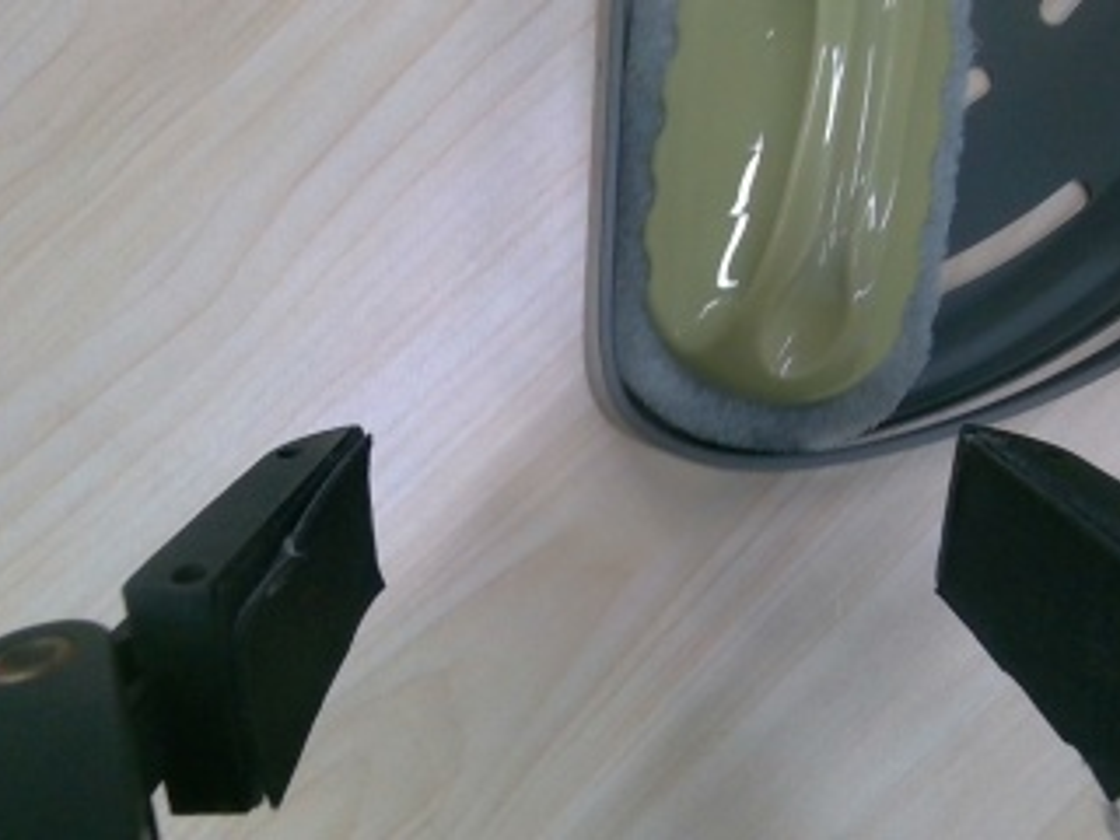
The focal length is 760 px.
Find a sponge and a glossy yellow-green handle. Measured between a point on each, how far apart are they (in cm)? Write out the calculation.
Sponge: pixel (736, 414), depth ≈ 17.0 cm
Glossy yellow-green handle: pixel (796, 152), depth ≈ 15.3 cm
Offset across the image ≈ 5.3 cm
Depth offset = 17.0 - 15.3 = 1.7 cm
Distance = √(offset across the image² + depth offset²) = √(5.3² + 1.7²) = 5.6 cm
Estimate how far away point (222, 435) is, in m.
0.189
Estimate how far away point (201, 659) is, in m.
0.064
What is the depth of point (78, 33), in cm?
18.3
